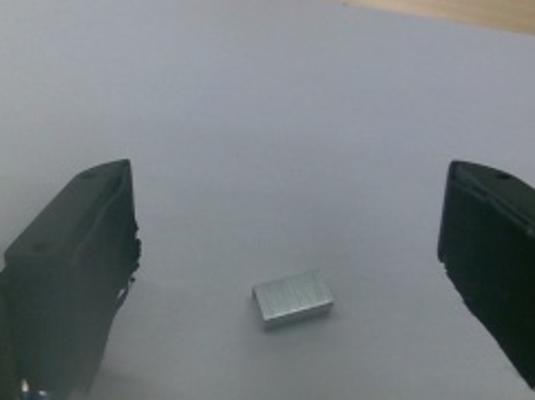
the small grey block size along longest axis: 0.023 metres
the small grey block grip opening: 0.014 metres
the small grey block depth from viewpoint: 0.156 metres
